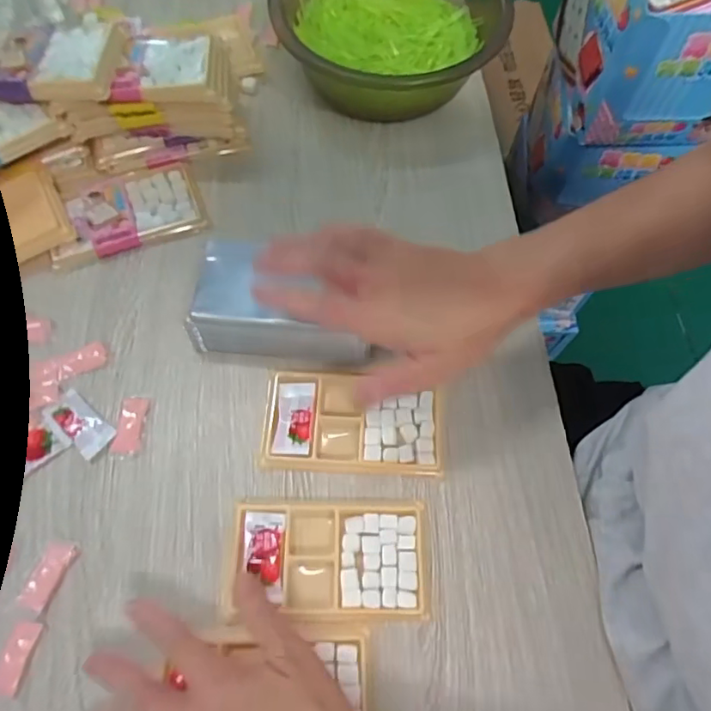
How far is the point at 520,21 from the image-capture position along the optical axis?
3.372 feet

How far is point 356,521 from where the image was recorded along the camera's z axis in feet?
1.252

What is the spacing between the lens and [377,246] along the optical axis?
352 mm

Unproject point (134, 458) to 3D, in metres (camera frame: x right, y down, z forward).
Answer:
(-0.163, 0.076, 0.406)

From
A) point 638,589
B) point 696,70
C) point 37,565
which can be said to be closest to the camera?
point 638,589

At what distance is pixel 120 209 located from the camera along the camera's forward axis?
48.2 centimetres

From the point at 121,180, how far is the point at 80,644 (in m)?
0.376

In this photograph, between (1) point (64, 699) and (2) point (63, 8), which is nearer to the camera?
(1) point (64, 699)

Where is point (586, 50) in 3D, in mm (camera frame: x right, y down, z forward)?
(210, -278, 499)

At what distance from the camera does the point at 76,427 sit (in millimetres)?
413

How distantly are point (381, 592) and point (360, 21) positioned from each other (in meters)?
0.536

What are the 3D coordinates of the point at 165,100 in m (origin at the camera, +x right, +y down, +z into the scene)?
(-0.160, -0.215, 0.463)

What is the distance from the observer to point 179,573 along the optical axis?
377 mm

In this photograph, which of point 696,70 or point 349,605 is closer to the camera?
point 349,605

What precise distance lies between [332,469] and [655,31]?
1.349ft

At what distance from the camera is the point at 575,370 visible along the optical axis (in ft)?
1.727

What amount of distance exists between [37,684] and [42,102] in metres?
0.439

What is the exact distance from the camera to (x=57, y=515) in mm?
392

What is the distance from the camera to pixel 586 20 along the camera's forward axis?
0.504 metres

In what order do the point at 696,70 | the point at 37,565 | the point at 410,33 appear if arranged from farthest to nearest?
the point at 410,33, the point at 696,70, the point at 37,565

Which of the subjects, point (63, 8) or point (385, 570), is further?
point (63, 8)

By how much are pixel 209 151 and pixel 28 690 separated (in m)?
0.447

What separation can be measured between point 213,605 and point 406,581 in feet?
0.428
